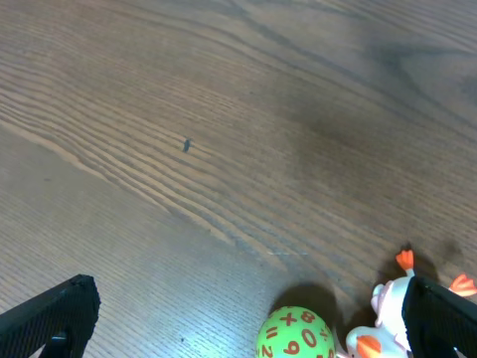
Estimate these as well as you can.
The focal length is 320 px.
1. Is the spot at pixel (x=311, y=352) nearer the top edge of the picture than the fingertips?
No.
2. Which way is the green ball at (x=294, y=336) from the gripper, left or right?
Right.
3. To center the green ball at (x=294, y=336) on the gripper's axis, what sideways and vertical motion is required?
Right by 0.039 metres and down by 0.148 metres.
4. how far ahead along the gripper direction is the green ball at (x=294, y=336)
0.101 metres.
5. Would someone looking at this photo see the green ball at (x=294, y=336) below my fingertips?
Yes.
